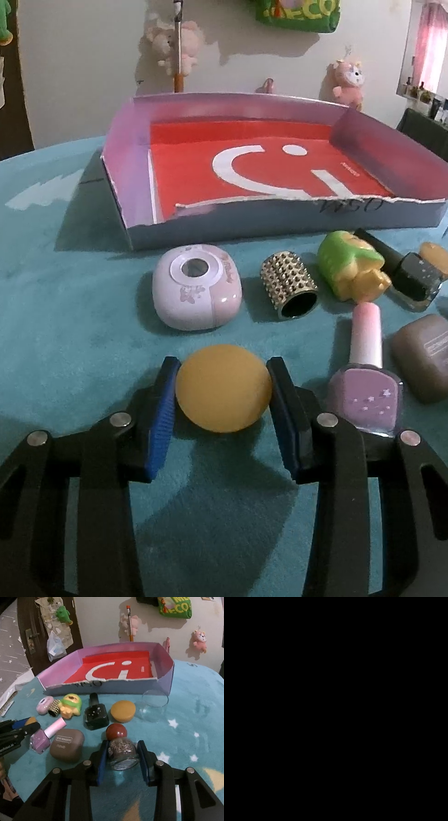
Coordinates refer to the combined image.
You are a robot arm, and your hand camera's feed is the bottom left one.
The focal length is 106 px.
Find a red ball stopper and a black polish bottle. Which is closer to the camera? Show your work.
Red ball stopper: at (116, 731), depth ~ 11.8 cm
Black polish bottle: at (95, 716), depth ~ 14.6 cm
Compare the depths: 11.8 < 14.6
Answer: red ball stopper
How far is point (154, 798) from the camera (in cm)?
8.3
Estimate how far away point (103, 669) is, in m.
0.30
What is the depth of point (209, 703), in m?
0.16
